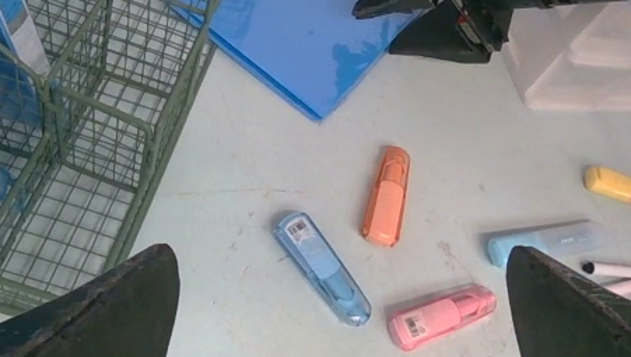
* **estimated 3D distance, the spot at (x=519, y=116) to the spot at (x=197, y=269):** 32.3 cm
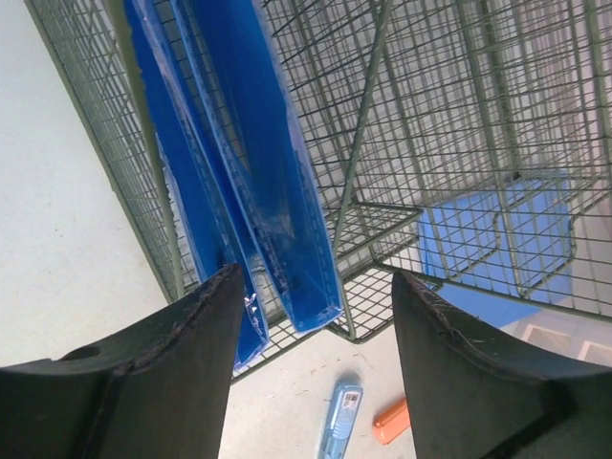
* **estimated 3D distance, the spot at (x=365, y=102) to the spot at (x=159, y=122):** 8.1 cm
